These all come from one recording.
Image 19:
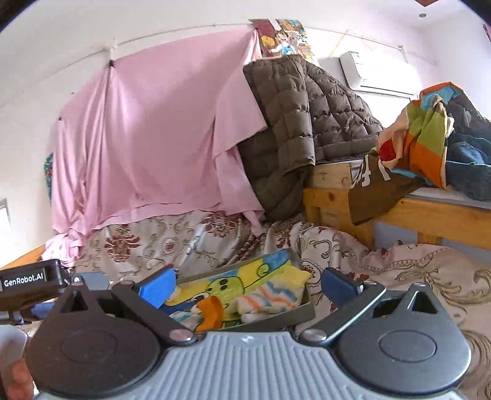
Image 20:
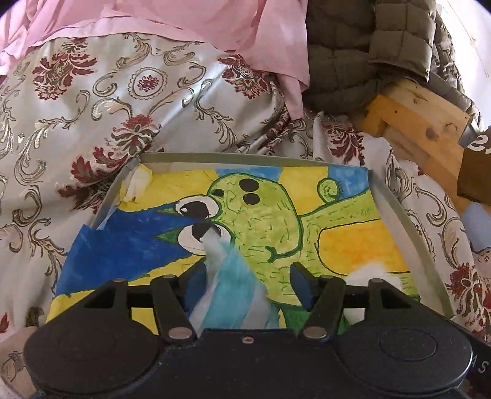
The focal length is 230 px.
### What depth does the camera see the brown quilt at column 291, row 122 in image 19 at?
Roughly 0.654 meters

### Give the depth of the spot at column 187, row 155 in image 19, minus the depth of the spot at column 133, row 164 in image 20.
0.803 meters

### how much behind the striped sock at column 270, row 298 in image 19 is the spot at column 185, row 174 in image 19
Roughly 0.678 meters

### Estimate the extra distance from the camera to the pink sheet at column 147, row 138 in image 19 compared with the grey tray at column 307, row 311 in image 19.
Roughly 0.677 meters

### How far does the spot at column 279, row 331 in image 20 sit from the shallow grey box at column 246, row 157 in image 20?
Roughly 0.266 meters

